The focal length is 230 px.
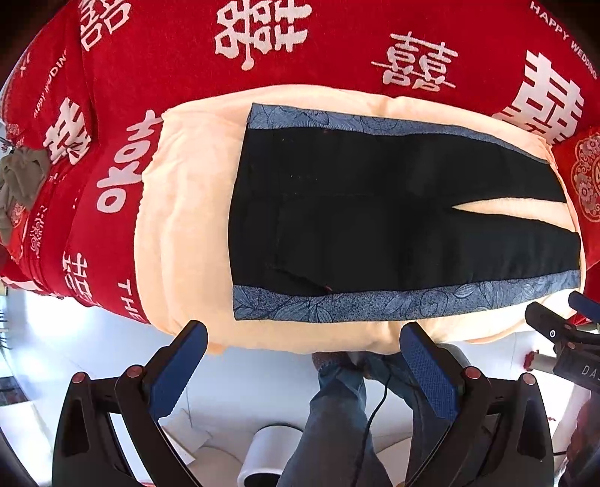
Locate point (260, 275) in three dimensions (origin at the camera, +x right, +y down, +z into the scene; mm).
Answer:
(-55, 29, 300)

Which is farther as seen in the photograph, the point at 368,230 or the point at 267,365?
the point at 267,365

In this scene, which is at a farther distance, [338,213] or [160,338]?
[160,338]

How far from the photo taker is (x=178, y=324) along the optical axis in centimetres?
34.0

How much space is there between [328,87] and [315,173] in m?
0.26

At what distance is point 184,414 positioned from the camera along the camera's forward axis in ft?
2.35

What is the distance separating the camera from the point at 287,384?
0.73 meters

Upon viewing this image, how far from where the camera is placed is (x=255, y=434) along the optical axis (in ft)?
2.19

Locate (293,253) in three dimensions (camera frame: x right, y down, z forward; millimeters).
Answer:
(-12, 0, 304)

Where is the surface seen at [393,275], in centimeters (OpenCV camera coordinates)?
(12.7, 3.0, 30.2)

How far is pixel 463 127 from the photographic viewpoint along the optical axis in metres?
0.36

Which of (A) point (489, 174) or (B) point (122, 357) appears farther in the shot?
(B) point (122, 357)

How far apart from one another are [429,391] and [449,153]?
1.415 feet

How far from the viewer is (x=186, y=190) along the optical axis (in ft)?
1.16

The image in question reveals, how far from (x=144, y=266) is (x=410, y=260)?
429 mm

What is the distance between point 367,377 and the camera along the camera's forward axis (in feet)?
2.20

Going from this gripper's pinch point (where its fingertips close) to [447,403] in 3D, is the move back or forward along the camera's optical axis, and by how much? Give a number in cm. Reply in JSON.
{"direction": "back", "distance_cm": 7.5}

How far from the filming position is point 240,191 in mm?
331

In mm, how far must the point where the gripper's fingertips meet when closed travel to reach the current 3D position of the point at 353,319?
191

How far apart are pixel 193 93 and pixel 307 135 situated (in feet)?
1.05

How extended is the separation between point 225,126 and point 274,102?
0.368 feet

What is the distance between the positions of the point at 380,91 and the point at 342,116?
0.501 feet

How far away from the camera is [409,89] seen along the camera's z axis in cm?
37.9

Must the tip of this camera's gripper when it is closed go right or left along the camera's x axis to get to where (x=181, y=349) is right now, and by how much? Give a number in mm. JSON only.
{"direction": "left", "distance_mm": 51}

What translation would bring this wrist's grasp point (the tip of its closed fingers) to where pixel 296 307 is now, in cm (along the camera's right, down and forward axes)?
(-0.8, 3.4, 16.0)
